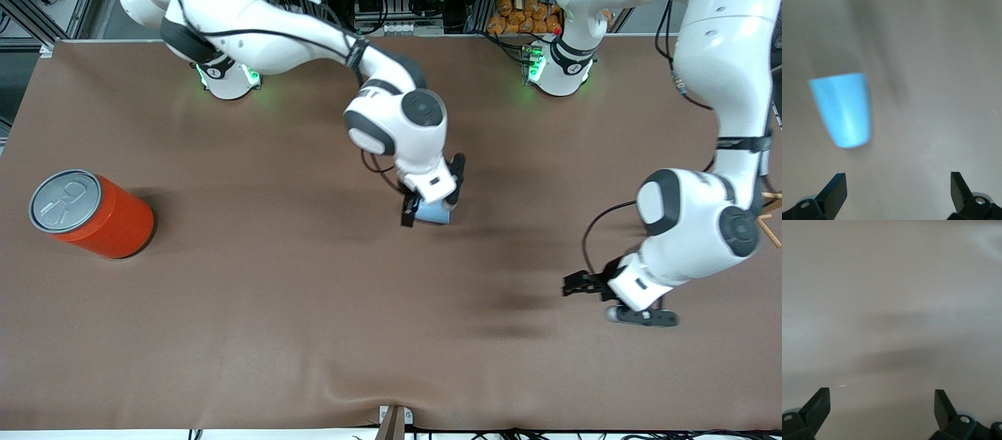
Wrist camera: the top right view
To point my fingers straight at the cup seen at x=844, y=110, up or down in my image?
Nudge it up.
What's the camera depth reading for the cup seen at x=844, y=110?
About 264 mm from the camera.
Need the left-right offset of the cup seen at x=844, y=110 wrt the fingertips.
87 mm to the left or so.
